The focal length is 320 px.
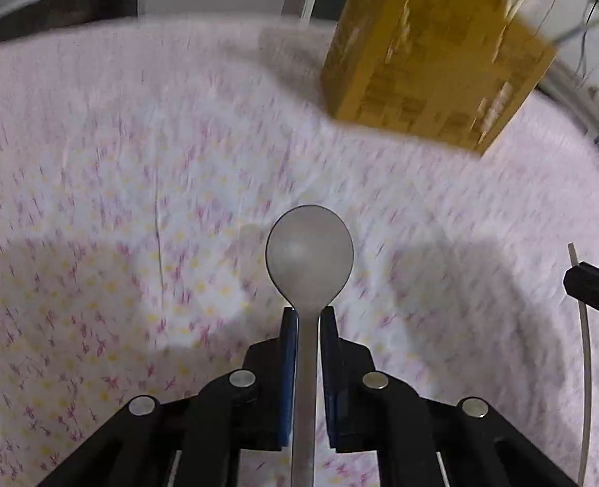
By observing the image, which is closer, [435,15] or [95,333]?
[95,333]

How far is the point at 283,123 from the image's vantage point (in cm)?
20.3

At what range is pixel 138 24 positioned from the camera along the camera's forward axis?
24.5cm

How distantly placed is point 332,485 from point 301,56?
12.10 inches

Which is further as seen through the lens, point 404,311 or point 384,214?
point 384,214

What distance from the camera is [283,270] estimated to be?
0.397ft

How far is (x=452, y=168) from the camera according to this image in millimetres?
229

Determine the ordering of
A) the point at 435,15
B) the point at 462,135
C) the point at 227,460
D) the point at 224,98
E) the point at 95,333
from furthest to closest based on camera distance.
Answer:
1. the point at 462,135
2. the point at 224,98
3. the point at 435,15
4. the point at 95,333
5. the point at 227,460

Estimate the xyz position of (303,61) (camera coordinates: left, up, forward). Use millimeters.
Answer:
(-3, 159, 252)

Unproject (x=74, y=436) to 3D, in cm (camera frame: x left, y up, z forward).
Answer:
(9.2, -7.9, 9.0)

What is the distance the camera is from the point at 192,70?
0.699ft

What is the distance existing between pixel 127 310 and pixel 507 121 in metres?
0.303

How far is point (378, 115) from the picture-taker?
222 millimetres

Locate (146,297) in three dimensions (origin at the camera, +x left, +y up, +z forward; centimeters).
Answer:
(6.7, -2.4, 12.9)

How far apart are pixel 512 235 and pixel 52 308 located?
0.292m

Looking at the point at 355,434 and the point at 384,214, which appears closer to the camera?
the point at 355,434

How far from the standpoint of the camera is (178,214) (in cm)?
15.3

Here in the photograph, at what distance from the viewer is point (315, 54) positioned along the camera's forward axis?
264mm

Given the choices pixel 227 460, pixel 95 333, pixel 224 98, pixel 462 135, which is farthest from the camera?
pixel 462 135

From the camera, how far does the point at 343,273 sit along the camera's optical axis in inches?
4.82

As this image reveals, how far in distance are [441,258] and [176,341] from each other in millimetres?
149

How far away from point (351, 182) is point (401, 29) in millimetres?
104

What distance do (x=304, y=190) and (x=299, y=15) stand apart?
110.4 cm
